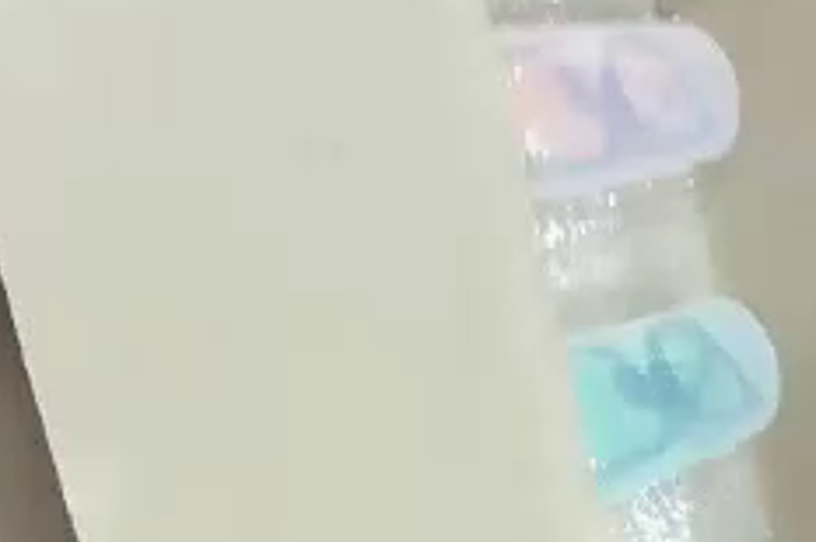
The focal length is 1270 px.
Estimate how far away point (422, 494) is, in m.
0.307
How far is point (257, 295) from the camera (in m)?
0.288
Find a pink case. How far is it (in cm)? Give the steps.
Pixel: (625, 110)
Opposite edges: (612, 21), (642, 179)
Size in pixels = sqrt((642 - 612)**2 + (179 - 21)**2) = 161 px
True size ~ 6.2 cm
Distance from the camera = focal length * true size / size in pixels = 1270 * 6.2 / 161 = 48.9 cm
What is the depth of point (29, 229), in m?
0.264
